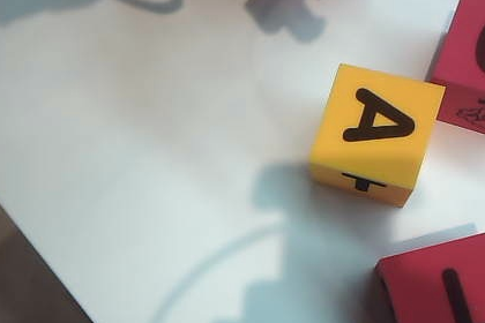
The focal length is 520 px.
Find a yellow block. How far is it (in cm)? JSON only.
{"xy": [373, 136], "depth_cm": 24.0}
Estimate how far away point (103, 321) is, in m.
0.299
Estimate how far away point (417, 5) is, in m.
0.300
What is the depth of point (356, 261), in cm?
28.1
